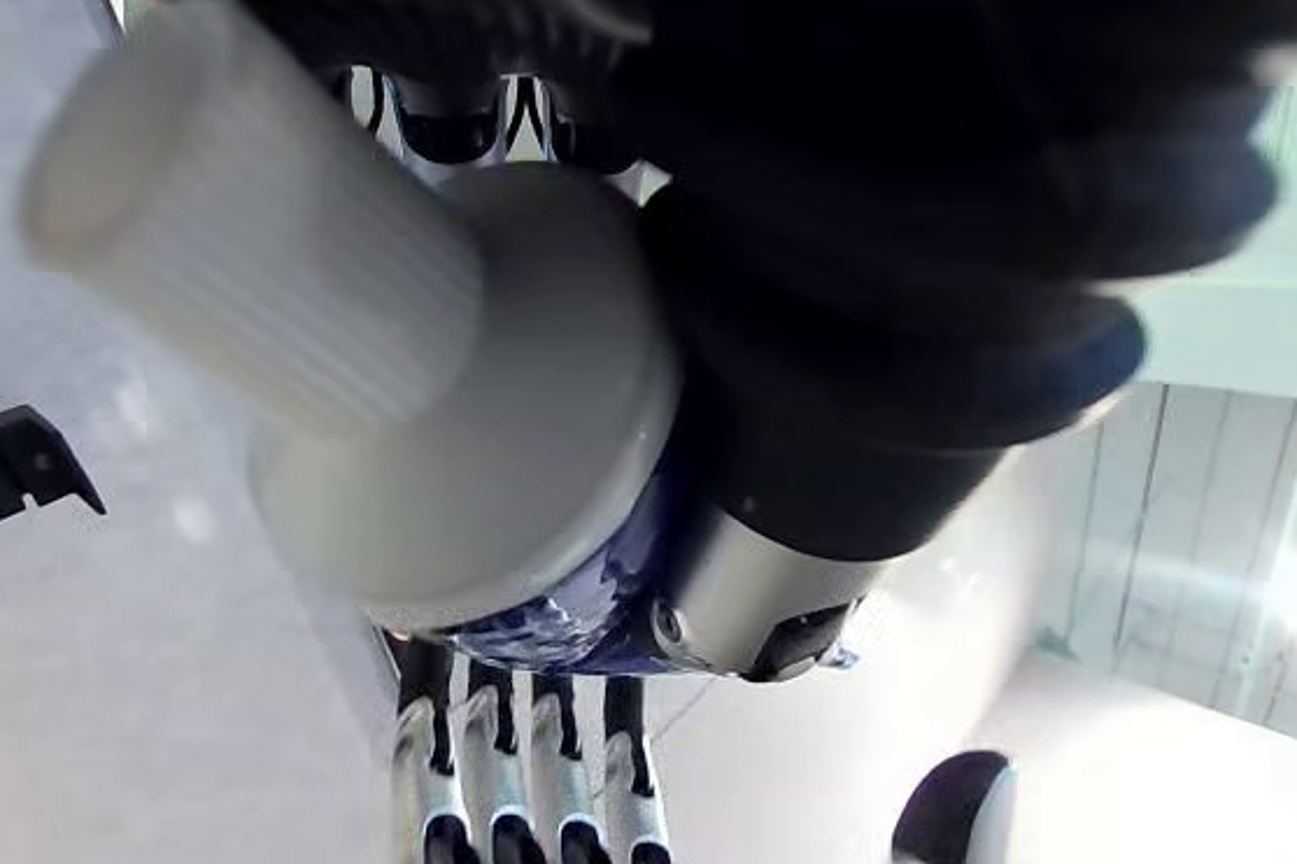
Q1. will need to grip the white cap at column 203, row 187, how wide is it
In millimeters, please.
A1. around 25 millimeters

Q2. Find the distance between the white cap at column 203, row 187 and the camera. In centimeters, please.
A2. around 5.6 centimeters

